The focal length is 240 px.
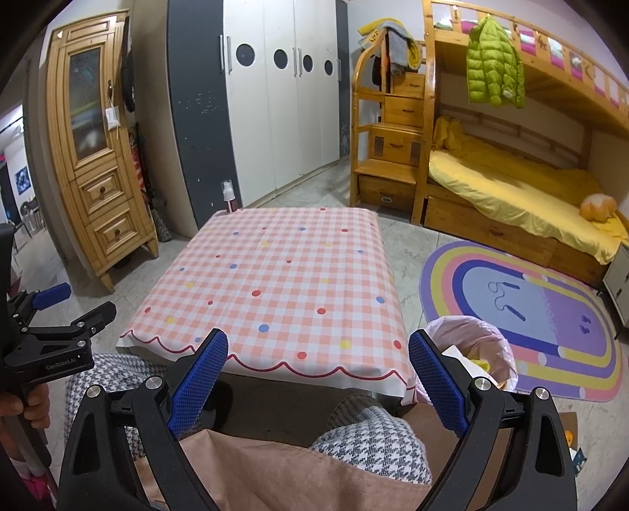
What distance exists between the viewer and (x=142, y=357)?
338mm

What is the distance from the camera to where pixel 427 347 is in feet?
0.311

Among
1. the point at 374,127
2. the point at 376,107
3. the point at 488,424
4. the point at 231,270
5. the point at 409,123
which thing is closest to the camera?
the point at 488,424

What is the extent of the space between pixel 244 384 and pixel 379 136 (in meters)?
1.712

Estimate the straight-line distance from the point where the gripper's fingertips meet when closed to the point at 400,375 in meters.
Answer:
0.210

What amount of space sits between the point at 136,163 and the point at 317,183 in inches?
59.13

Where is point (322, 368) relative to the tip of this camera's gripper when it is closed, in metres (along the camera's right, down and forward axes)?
(0.005, 0.090, 0.157)

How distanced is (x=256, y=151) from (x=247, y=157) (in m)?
0.091

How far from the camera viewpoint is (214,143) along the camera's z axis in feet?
3.824

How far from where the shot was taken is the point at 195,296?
1.288 feet

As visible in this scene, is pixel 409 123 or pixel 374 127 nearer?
pixel 374 127

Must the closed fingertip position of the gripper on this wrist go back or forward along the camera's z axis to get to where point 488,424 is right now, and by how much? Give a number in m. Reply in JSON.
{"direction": "back", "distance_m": 0.082}

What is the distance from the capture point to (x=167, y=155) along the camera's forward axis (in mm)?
1046

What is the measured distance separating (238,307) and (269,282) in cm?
7.3

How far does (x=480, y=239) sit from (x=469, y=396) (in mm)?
1514

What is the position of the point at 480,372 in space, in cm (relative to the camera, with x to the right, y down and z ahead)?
(37.6, 24.3, 42.9)

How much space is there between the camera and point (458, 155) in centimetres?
167.0

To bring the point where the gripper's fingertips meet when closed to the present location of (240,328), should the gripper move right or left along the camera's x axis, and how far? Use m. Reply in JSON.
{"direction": "left", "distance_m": 0.114}

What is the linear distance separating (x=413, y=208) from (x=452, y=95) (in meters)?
1.704

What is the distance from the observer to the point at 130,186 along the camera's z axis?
3.113 ft

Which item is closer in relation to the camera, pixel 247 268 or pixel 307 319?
pixel 307 319

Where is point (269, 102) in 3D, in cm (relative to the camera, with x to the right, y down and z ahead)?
(-33.9, -115.6, 139.4)

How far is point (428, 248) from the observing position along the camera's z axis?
122.5cm

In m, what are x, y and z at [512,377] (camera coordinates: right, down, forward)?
(0.428, 0.241, 0.361)

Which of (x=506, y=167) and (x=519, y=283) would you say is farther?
(x=506, y=167)

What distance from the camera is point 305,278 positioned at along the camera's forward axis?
0.423 meters

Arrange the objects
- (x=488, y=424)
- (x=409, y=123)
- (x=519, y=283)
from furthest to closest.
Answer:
(x=409, y=123)
(x=519, y=283)
(x=488, y=424)
